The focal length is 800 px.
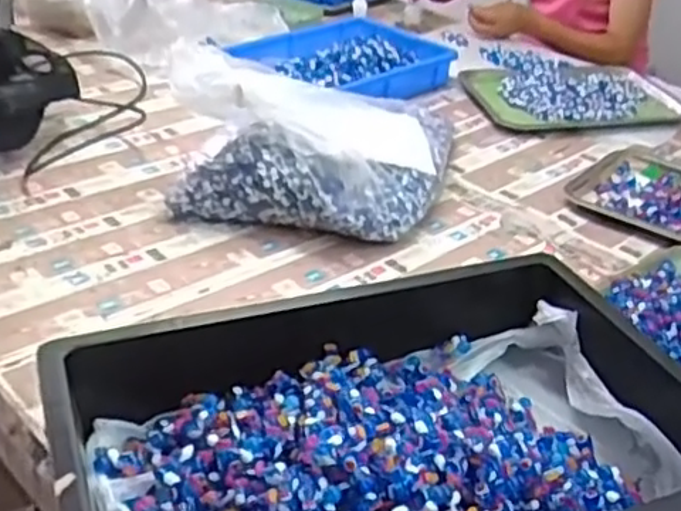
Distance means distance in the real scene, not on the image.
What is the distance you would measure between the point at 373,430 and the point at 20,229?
1.852 ft

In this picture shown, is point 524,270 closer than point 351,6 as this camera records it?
Yes

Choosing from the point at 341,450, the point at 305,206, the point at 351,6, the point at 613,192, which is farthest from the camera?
the point at 351,6

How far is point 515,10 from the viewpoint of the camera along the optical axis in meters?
1.794

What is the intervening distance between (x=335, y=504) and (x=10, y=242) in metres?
0.577

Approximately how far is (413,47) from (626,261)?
0.744m

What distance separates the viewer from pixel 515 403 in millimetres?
686

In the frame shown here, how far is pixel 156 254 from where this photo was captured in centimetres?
92.5

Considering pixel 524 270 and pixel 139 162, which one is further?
pixel 139 162

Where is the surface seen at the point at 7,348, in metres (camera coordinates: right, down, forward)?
(-0.299, 0.085, 0.771)

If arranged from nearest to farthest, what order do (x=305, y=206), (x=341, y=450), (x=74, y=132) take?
(x=341, y=450) → (x=305, y=206) → (x=74, y=132)

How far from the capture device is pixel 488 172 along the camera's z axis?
1163mm

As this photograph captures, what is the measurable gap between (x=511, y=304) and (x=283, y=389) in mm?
235

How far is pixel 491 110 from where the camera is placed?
1.359 meters

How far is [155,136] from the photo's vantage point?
1221mm

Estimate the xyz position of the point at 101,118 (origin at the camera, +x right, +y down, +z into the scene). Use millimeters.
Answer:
(-350, -202, 1250)

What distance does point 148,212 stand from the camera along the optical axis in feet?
3.344

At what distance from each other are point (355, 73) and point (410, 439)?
0.930 metres

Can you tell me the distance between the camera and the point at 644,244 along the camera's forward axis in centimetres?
96.9

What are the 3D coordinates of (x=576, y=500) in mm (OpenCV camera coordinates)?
(175, 182, 577)

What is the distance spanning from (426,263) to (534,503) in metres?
0.392

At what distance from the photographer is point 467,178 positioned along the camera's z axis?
3.727 feet
